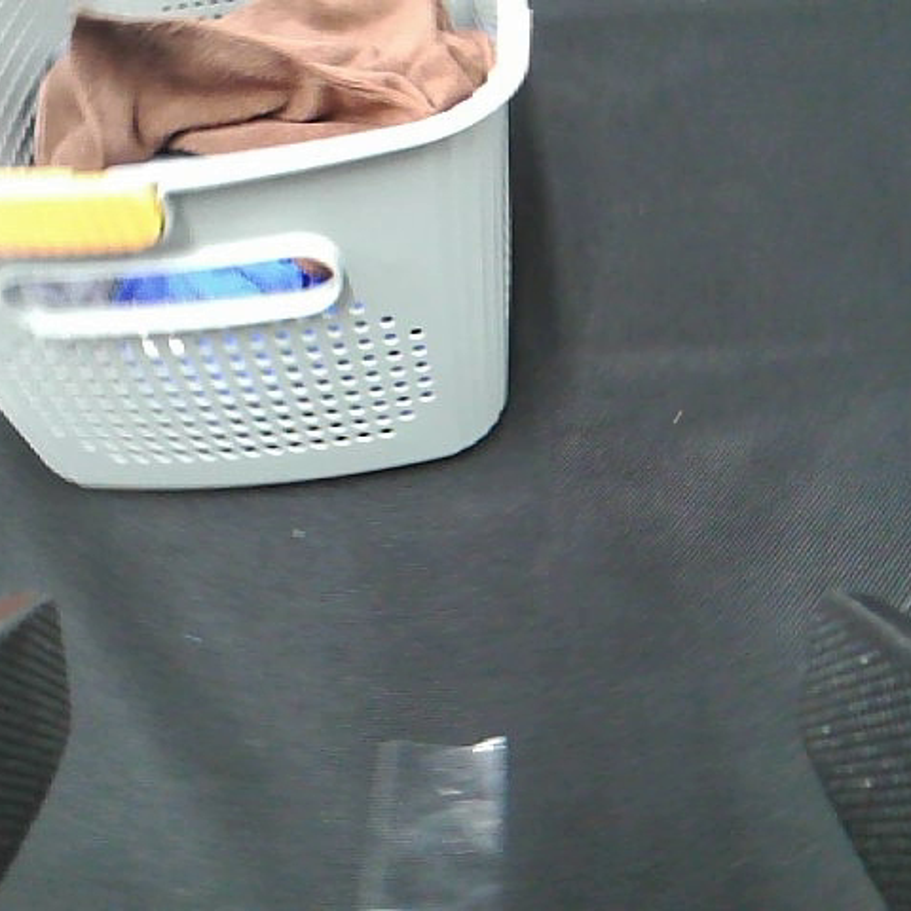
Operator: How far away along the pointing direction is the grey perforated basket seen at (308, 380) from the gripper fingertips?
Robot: Approx. 26 centimetres.
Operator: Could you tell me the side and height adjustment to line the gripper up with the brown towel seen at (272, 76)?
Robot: Left: 8 centimetres; up: 6 centimetres.
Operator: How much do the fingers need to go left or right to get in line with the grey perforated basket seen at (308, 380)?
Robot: Left: 5 centimetres.
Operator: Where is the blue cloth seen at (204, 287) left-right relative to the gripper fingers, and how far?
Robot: Left: 8 centimetres.
